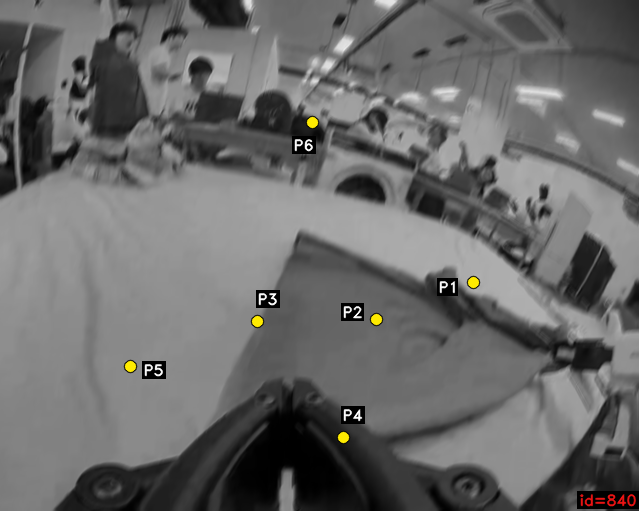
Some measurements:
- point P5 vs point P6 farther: point P6
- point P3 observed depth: 9.2 inches
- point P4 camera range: 2.7 inches
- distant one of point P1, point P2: point P1
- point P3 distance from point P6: 54.6 inches
